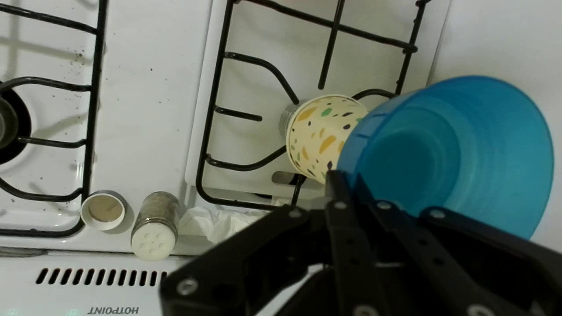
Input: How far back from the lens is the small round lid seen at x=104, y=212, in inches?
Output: 14.5 inches
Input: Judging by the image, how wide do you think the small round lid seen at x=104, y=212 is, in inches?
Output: 1.7 inches
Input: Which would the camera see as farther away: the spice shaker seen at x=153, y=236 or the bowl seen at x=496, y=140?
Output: the spice shaker
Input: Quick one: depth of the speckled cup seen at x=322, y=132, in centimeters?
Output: 24.7 centimeters
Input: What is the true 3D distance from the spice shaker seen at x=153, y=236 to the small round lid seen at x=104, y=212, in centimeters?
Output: 10.4 centimeters
